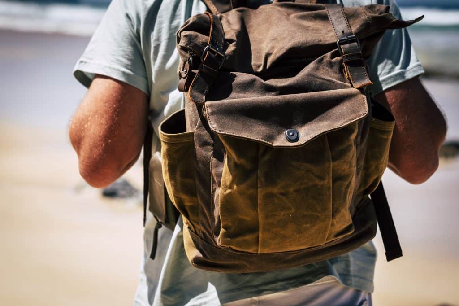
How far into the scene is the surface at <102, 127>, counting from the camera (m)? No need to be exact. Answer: 1.3 metres
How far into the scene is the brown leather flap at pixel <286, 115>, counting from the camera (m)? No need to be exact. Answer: 1.2 metres
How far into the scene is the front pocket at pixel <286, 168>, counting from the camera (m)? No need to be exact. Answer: 1.2 metres
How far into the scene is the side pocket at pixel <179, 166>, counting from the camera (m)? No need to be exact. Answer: 1.2 metres
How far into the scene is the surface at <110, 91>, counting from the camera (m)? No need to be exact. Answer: 1.3 metres
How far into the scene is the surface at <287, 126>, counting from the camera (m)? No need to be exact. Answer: 1.2 metres
